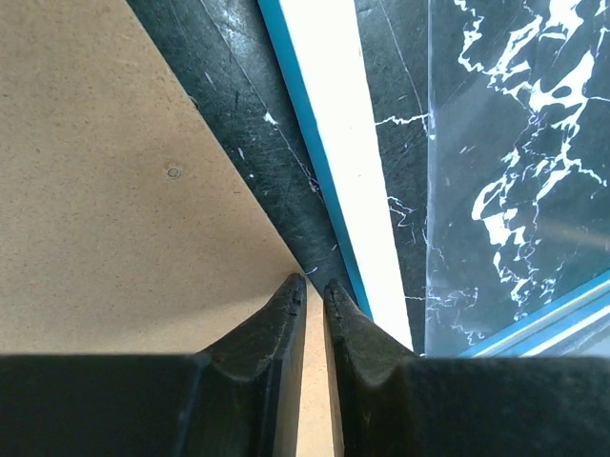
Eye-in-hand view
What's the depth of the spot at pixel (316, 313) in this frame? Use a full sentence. Seen from the camera, the spot at pixel (316, 313) lies at a depth of 6.9in.
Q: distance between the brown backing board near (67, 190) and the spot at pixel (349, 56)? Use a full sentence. The 3D distance between the brown backing board near (67, 190) and the spot at pixel (349, 56) comes to 3.0in.
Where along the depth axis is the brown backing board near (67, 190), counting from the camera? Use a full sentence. The brown backing board near (67, 190) has a depth from the camera of 3.9in.
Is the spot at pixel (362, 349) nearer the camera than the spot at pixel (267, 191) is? yes
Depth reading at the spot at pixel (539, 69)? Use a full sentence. The distance from the camera to the spot at pixel (539, 69) is 5.4in.
